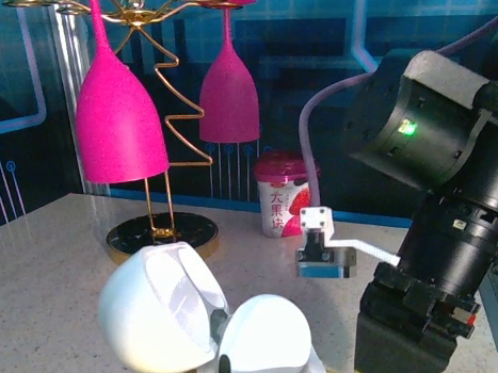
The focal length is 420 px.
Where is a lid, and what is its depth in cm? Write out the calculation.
Position in the image: (160, 298)
Endpoints: (132, 256), (194, 368)
Size in the image = sqrt((194 - 132)^2 + (368 - 256)^2) = 128 px
True size ≈ 2.0 cm
Distance from the camera = focal length * true size / size in the image = 420 * 2.0 / 128 = 6.6 cm
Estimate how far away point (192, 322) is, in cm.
6.9
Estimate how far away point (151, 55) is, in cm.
71.5
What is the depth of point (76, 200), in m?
0.773
